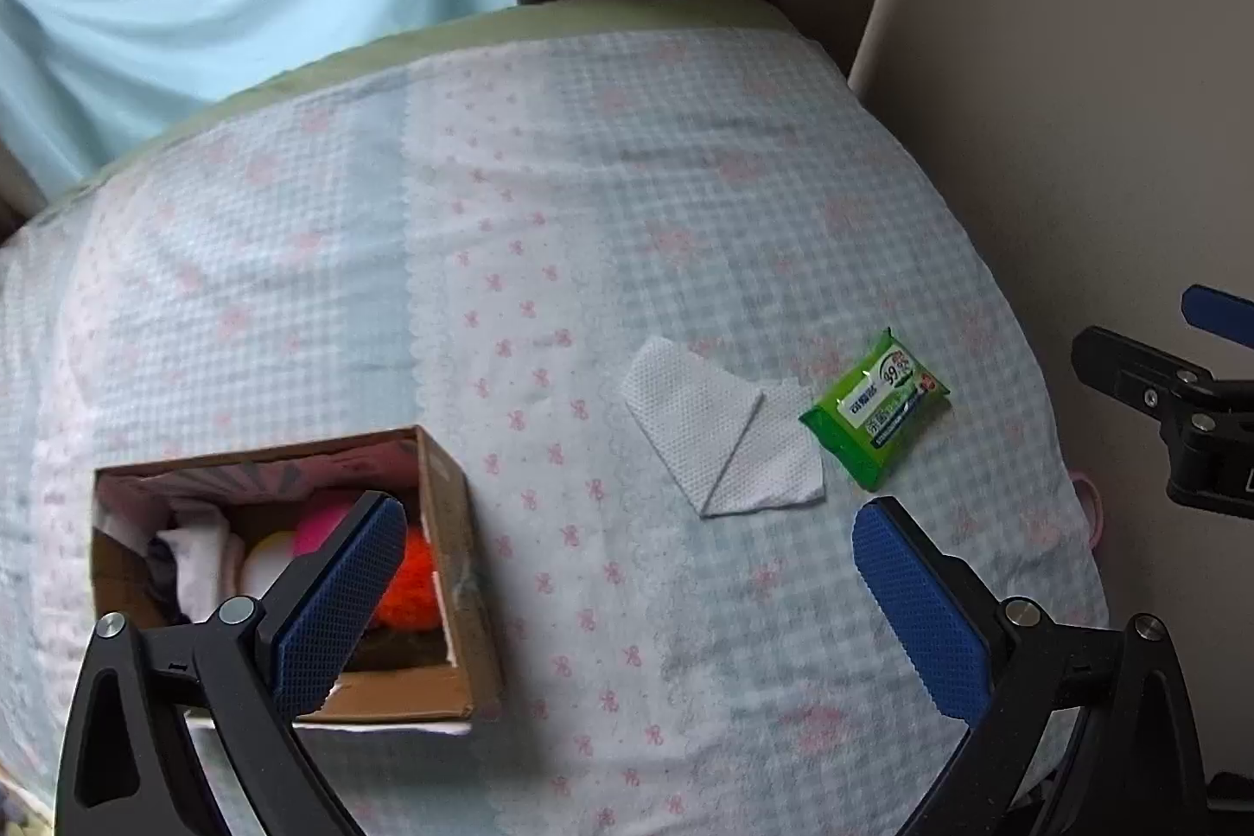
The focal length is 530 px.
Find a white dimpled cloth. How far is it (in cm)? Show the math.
Pixel: (729, 439)
Endpoints: (711, 364), (735, 512)
Span in pixels = √((735 − 711)² + (512 − 364)²) = 150 px
Physical span ≈ 11.3 cm
Distance = focal length × physical span / span in pixels = 530 × 11.3 / 150 = 39.9 cm
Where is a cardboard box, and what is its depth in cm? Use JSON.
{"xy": [259, 490], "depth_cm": 31.3}
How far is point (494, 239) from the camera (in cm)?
45.7
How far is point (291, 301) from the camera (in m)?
0.428
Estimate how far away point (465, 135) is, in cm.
51.5
